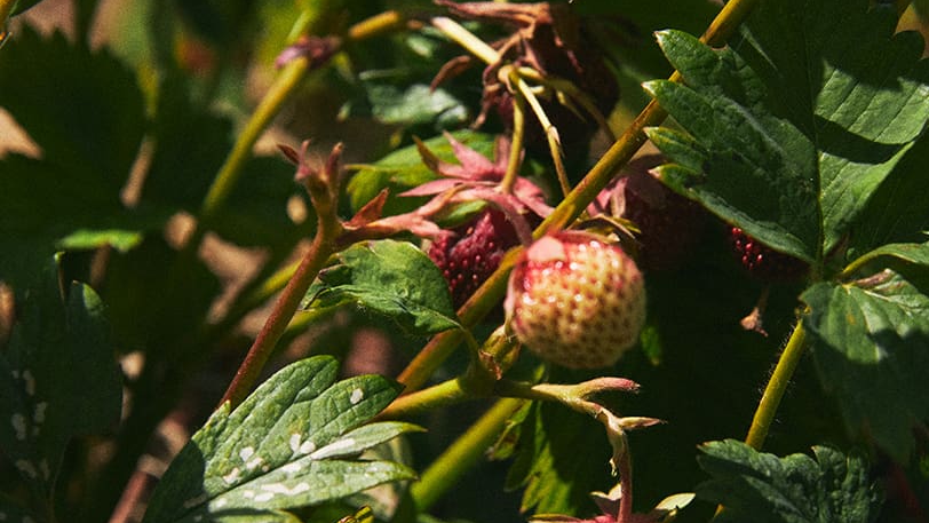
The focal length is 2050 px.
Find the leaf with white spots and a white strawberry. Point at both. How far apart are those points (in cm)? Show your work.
Leaf with white spots: pixel (277, 457), depth ≈ 20.6 cm
White strawberry: pixel (576, 300), depth ≈ 18.8 cm
Gap across the image ≈ 3.4 cm
Depth gap = 20.6 - 18.8 = 1.8 cm
Total distance = √(gap across the image² + depth gap²) = √(3.4² + 1.8²) = 3.8 cm
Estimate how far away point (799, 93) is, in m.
0.209
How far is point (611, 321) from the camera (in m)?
0.188
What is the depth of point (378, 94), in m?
0.261
